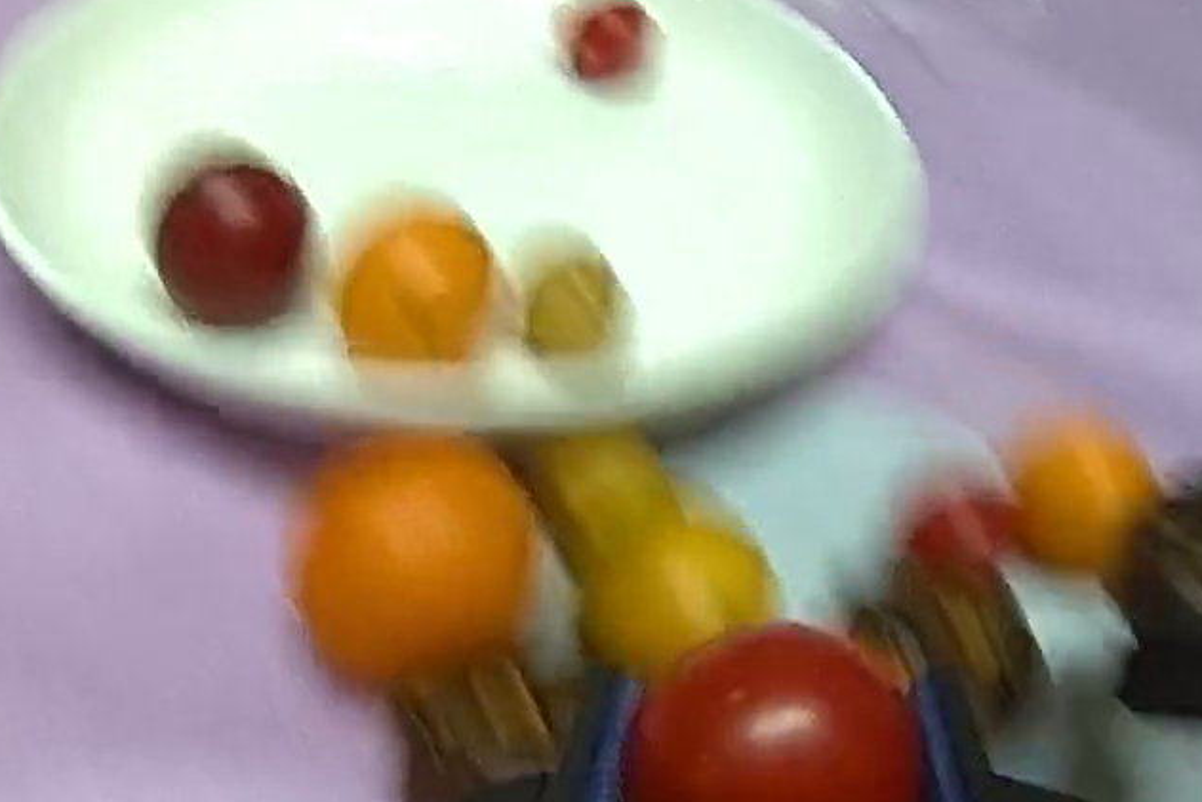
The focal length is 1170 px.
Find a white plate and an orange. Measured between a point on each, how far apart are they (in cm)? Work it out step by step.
White plate: at (381, 50), depth: about 35.5 cm
Orange: at (412, 566), depth: about 18.0 cm
Gap across the image: about 15.6 cm
Depth gap = 35.5 - 18.0 = 17.5 cm
Distance = sqrt(gap across the image^2 + depth gap^2) = sqrt(15.6^2 + 17.5^2) = 23.4 cm
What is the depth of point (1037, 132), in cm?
42.9
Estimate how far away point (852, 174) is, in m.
0.329
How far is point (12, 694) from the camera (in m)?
0.172
